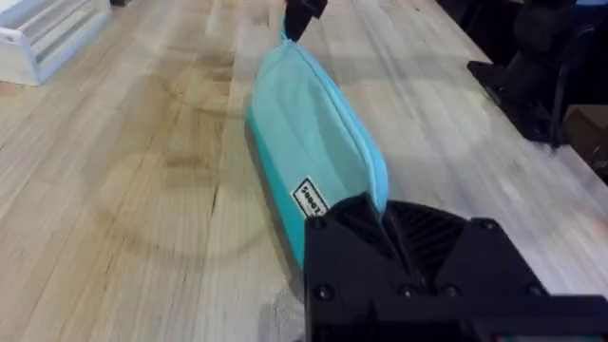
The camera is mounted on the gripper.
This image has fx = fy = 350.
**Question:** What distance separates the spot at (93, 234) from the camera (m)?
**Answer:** About 0.243 m from the camera.

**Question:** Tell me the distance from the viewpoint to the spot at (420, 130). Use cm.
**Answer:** It's 41.8 cm away.

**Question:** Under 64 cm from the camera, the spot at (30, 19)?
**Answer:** Yes.

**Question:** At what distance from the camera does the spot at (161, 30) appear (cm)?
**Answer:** Close to 47.0 cm.

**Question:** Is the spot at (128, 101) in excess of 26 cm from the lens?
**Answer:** Yes.

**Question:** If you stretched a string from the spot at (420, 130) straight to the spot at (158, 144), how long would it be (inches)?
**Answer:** approx 11.6 in

